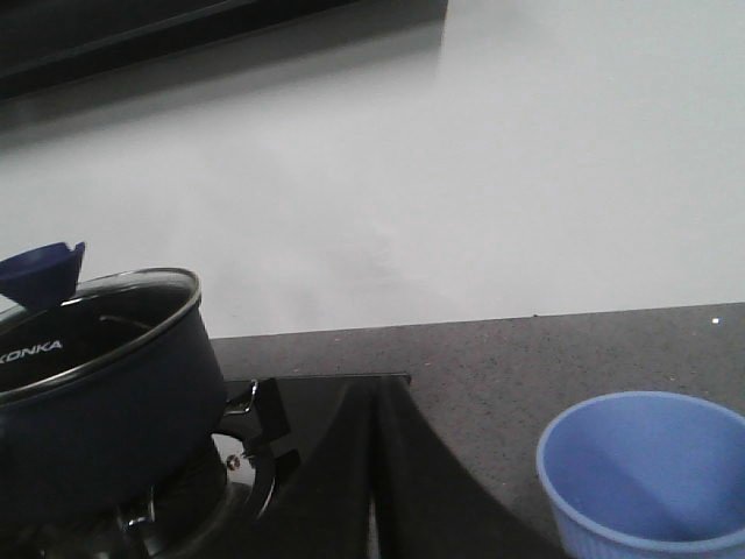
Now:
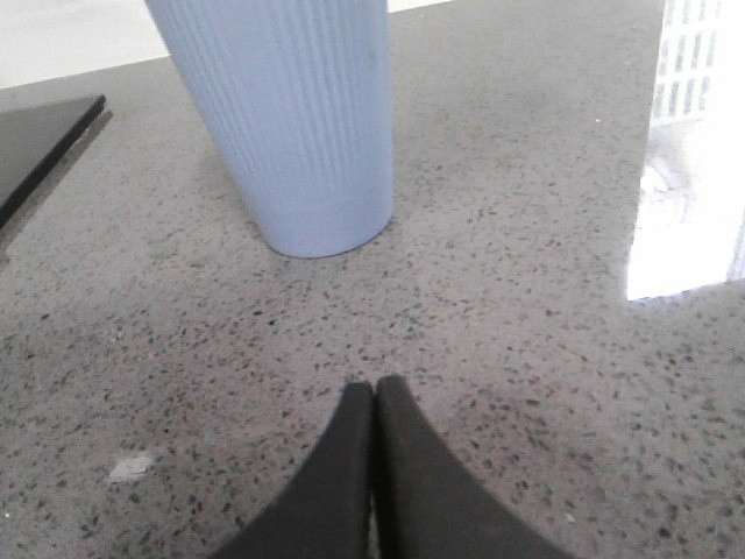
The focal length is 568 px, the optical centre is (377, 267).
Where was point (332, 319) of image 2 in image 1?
out of view
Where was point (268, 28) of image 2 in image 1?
out of view
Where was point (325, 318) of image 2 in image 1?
out of view
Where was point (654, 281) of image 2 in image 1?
out of view
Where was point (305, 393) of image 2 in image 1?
out of view
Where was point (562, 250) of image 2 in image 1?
out of view
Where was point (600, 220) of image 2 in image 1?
out of view
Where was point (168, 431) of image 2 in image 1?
out of view
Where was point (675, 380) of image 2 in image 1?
out of view
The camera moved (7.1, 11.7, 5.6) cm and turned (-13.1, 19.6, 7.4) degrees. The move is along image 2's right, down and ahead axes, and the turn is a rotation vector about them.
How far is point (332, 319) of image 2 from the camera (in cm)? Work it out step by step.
Same point in image 1: out of view, so can't triangulate
Estimated depth ~ 19.4 cm
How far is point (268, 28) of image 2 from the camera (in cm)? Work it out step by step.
Same point in image 1: out of view, so can't triangulate
Estimated depth ~ 15.7 cm
